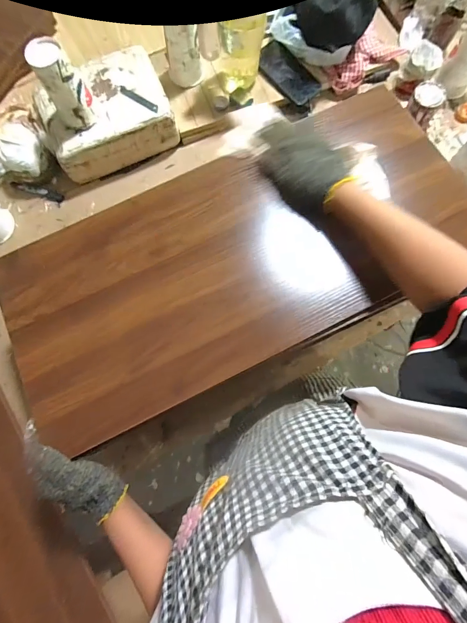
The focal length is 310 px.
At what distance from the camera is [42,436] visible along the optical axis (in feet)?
1.332

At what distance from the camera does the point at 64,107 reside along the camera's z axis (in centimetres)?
58.0

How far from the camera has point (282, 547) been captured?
199mm

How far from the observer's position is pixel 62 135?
634 mm

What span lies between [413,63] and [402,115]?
32.2cm

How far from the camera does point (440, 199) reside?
1.646 ft

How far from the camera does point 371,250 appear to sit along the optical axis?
41.1 centimetres

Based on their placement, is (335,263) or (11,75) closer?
(335,263)

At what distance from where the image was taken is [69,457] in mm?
401

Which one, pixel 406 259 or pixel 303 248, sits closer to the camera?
pixel 406 259

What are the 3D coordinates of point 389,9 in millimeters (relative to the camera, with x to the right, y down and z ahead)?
(405, -784, 803)

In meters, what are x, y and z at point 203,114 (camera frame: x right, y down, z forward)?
(-0.070, -0.451, 0.708)

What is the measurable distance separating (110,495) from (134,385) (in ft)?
0.476

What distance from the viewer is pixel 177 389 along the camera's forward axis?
0.422 meters

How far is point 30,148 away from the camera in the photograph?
652mm

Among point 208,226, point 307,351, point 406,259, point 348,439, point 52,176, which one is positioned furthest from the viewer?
point 52,176

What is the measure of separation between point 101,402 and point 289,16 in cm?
85.3

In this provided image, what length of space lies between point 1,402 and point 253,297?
0.541 metres

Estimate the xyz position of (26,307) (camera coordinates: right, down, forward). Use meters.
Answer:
(-0.297, -0.006, 0.442)

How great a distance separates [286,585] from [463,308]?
28.1cm

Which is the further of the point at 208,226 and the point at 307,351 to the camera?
the point at 307,351

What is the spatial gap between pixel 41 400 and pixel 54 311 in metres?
0.122

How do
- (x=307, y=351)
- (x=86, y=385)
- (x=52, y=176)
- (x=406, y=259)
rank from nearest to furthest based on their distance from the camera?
(x=406, y=259)
(x=86, y=385)
(x=307, y=351)
(x=52, y=176)
